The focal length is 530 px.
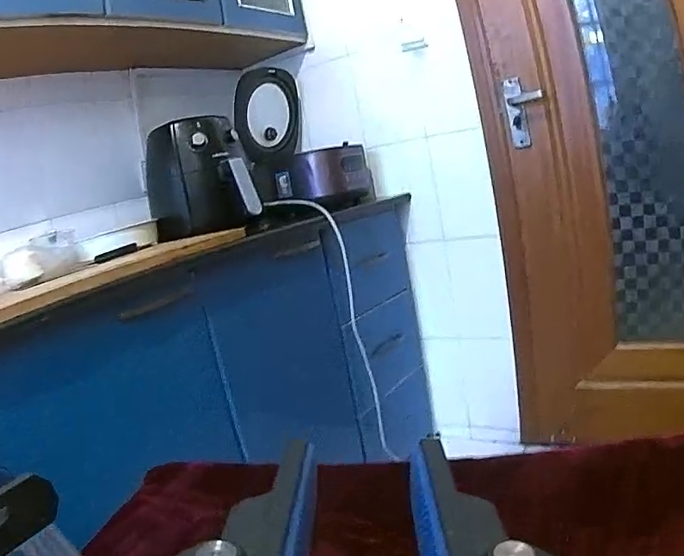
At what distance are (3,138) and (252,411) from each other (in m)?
0.877

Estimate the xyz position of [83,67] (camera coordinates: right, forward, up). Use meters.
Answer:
(-0.672, 1.185, 0.559)

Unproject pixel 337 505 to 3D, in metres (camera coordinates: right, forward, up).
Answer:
(-0.005, 0.419, -0.193)

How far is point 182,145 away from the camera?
3.714 feet

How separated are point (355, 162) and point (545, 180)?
1.664 ft

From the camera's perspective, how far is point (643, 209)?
1.148m

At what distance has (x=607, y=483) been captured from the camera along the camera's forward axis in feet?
1.184

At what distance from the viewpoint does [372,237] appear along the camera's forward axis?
1.386 metres

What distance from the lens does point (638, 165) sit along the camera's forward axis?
1129 mm

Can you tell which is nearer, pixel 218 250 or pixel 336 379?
pixel 218 250

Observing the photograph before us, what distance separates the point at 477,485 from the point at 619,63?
112.8 cm

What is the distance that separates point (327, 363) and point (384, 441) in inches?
13.75

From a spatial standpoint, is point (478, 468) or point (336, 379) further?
point (336, 379)

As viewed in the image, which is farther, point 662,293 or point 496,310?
point 496,310

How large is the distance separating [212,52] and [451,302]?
1010 millimetres

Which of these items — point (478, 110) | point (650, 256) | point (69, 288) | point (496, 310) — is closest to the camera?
point (69, 288)

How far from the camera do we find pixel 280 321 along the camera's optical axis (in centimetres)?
108.1

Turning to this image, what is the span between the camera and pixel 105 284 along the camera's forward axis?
0.732m

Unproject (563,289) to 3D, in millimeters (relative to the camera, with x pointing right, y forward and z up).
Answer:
(581, 1301, -24)

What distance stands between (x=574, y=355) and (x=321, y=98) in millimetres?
1063

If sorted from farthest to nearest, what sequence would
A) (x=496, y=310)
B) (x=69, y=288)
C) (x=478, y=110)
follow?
(x=496, y=310)
(x=478, y=110)
(x=69, y=288)

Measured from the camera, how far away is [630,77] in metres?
1.080

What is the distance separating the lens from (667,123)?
106.2 cm
